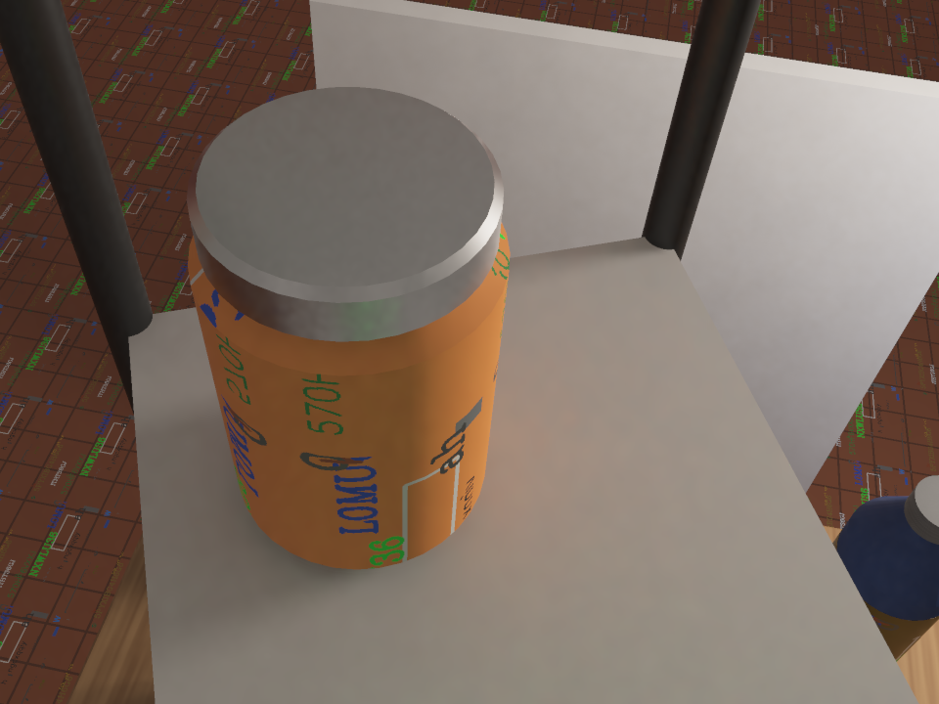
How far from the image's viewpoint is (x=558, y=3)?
234.7 centimetres

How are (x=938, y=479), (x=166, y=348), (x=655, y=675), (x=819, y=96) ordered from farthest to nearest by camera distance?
(x=819, y=96)
(x=938, y=479)
(x=166, y=348)
(x=655, y=675)

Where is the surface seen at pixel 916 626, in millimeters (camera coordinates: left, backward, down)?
(-222, -500, 136)

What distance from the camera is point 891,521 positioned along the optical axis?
48.6cm

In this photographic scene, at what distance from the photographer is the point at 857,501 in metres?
1.54

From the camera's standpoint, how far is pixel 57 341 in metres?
1.65

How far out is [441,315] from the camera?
194mm

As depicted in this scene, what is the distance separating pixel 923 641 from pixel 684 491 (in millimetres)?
385

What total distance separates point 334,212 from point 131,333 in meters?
0.14

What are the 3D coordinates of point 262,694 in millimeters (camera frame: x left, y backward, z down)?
(49, -241, 82)

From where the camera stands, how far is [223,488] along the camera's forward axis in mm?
276

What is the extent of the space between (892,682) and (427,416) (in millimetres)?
139

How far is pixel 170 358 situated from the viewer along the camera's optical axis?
303 millimetres

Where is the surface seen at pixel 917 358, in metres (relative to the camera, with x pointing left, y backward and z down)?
(-0.766, -1.722, 0.011)

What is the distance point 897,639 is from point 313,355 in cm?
43.0

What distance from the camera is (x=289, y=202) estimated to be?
0.19 metres

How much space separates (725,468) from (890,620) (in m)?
0.27

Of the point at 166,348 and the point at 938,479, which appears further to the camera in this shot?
the point at 938,479

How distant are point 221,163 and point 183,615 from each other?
0.12 m

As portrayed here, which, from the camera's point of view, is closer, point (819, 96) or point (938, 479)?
point (938, 479)

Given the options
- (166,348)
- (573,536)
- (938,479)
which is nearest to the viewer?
(573,536)

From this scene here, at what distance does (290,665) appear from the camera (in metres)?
0.25
